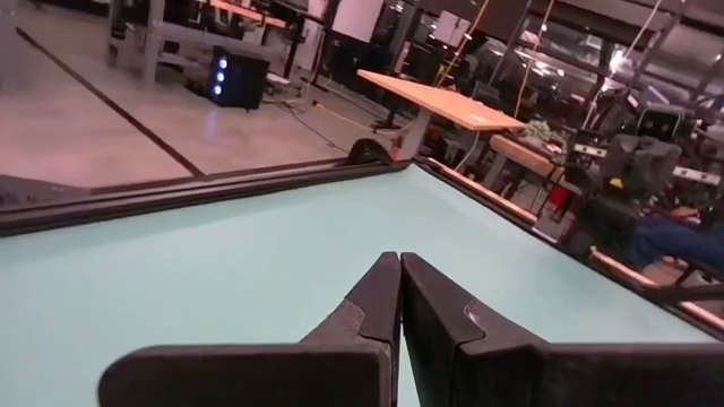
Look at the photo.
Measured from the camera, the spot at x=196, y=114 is 2.891m away.
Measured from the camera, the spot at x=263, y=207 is 0.465m away.
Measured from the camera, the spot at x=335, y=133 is 3.729m away.
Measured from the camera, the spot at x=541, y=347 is 0.036m away.
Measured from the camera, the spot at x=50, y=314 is 0.248m away.
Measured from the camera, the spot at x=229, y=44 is 3.157m away.
